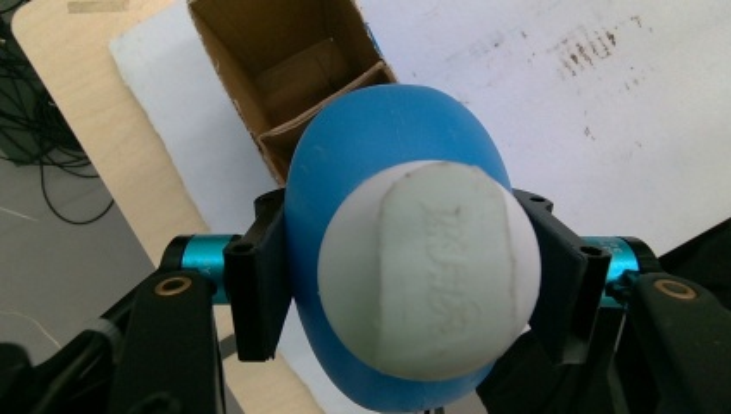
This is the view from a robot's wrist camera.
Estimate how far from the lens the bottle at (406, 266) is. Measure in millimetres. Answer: About 60 mm.
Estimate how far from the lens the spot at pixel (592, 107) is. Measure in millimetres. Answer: About 408 mm.
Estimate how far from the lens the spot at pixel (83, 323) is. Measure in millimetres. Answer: About 1114 mm.
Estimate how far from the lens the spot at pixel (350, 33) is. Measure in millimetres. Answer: About 296 mm.
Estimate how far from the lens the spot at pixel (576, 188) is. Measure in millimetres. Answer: About 413 mm.
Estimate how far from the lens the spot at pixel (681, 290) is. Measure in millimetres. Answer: About 68 mm.
